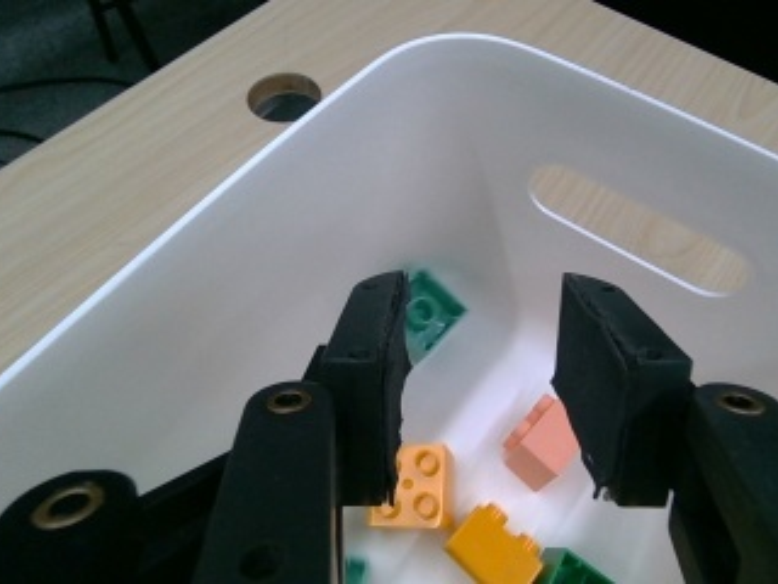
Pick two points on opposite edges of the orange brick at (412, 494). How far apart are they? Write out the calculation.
True size ≈ 3.0 cm
Edges: (412, 446), (412, 526)
Apparent size = 526 - 446 = 80 px
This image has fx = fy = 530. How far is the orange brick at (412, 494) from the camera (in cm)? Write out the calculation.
Depth = focal length · true size / apparent size = 530 · 3.0 / 80 = 19.9 cm
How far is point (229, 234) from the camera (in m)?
0.14
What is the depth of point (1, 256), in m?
0.28
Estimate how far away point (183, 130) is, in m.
0.34
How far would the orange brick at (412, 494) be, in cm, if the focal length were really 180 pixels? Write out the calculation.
Depth = focal length · true size / apparent size = 180 · 3.0 / 80 = 6.8 cm
